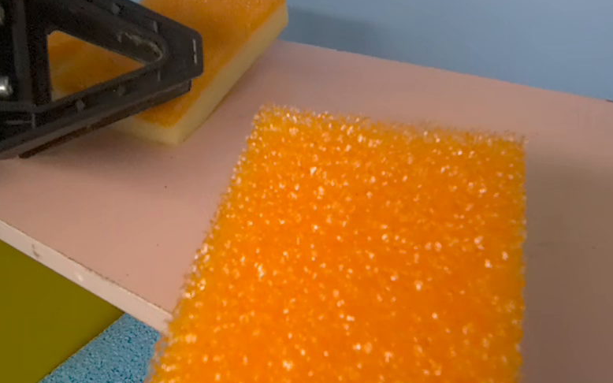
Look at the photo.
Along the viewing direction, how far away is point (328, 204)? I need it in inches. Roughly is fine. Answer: 5
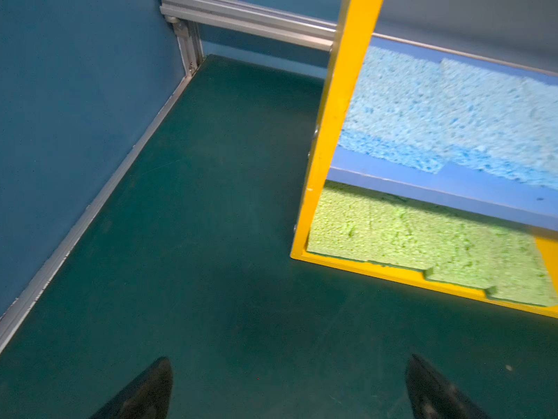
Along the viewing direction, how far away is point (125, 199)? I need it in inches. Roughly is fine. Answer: 12
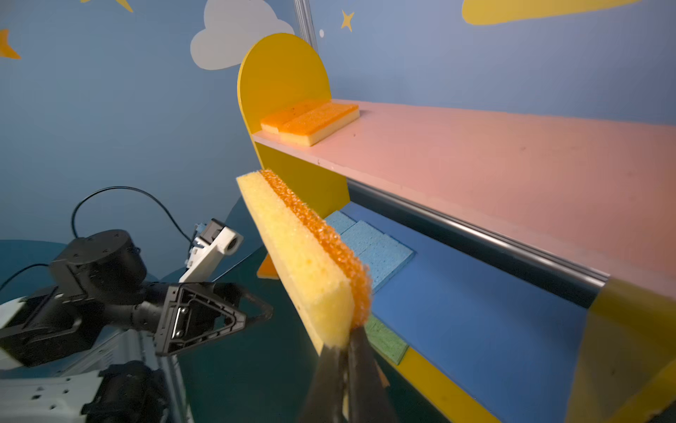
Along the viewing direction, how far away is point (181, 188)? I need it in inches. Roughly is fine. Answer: 26
